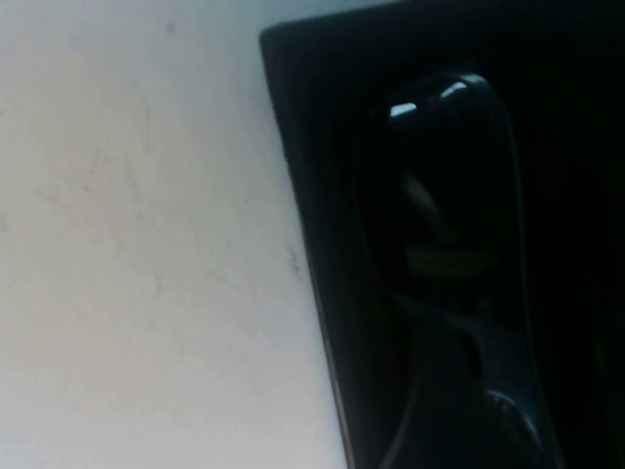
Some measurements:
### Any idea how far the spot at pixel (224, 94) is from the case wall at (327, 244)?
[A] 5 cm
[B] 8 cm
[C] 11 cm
[A]

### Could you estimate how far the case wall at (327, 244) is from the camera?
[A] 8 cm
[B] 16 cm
[B]

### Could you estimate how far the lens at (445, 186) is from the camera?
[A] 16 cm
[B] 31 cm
[A]

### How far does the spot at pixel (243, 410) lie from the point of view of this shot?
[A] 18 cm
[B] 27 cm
[A]

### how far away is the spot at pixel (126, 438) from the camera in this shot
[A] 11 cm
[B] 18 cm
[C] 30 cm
[B]

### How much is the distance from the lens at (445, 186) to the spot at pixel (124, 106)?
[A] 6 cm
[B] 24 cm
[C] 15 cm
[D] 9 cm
[D]

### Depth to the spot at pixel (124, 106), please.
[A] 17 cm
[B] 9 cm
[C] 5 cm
[A]

